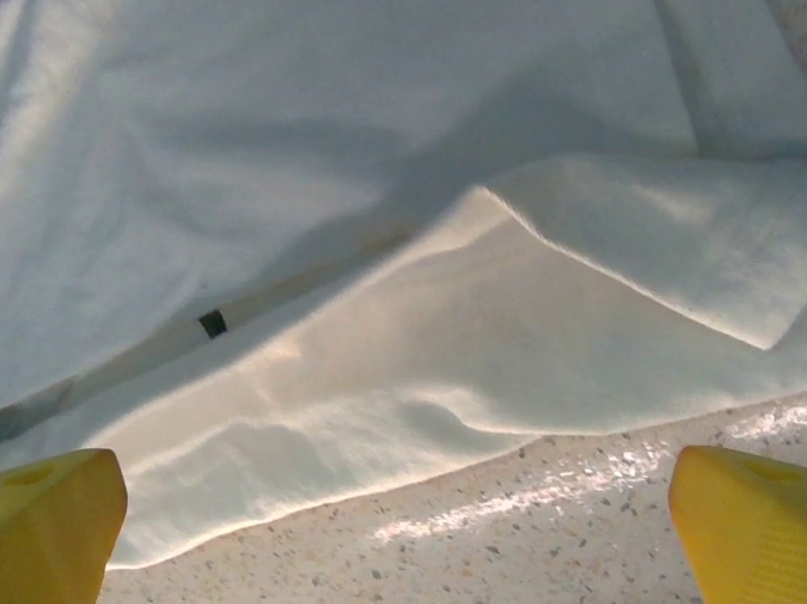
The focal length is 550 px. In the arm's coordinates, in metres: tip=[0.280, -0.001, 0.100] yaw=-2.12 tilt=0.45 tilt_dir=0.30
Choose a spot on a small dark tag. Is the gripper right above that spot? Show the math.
Small dark tag: pixel (212, 323)
Where the gripper would land: (489, 337)
Gap right in the image: about -0.107 m
Gap up in the image: about -0.005 m (measured parallel to the ground, though from here the point appears above the landing spot)
Image right, in the arm's axes = (cos(yaw), sin(yaw)) = (cos(-2.12), sin(-2.12)) = (-0.522, -0.853)
Image up, in the arm's axes = (-sin(yaw), cos(yaw)) = (0.853, -0.522)
Move = gap right * image right + gap up * image up = -0.107 * (-0.522, -0.853) + (-0.005) * (0.853, -0.522) = (0.052, 0.094) m
New position = tip + move = (0.280, -0.001) + (0.052, 0.094) = (0.332, 0.093) m
Distance to move = sqrt(0.052^2 + 0.094^2) = 0.107 m
Lined up (within 0.02 m)? 0.107 >= 0.02, so no
